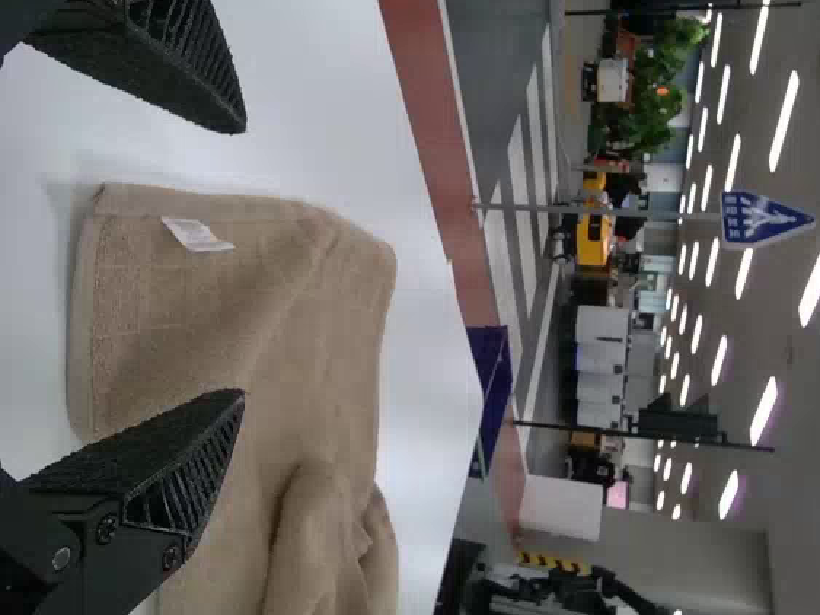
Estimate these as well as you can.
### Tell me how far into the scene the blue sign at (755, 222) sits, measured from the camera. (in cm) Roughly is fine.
About 323 cm.

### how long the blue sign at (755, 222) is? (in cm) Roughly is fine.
49 cm or so.

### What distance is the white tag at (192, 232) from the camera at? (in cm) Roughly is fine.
About 30 cm.

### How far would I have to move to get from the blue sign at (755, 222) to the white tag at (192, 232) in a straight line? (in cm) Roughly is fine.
Best guess: 343 cm.

